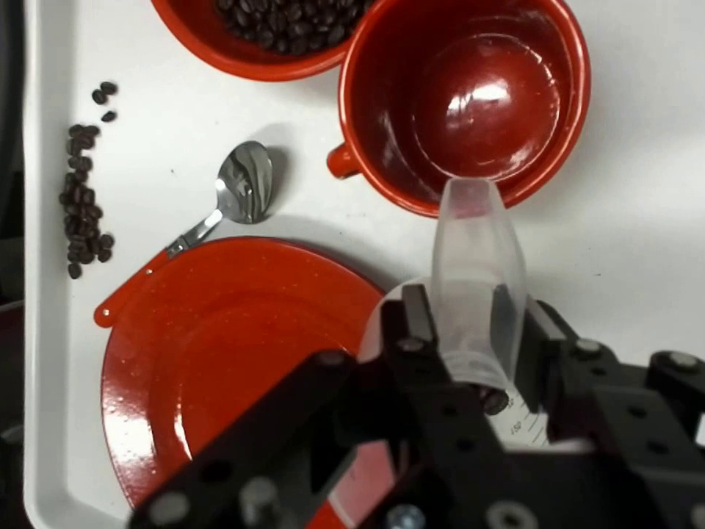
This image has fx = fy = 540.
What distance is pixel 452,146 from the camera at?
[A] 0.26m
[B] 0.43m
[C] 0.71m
[A] 0.26m
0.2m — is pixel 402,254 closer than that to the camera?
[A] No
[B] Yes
[A] No
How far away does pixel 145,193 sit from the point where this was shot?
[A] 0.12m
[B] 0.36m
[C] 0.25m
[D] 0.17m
[B] 0.36m
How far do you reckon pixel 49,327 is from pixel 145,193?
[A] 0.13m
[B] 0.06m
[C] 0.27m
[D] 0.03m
[A] 0.13m
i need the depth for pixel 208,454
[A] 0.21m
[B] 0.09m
[B] 0.09m
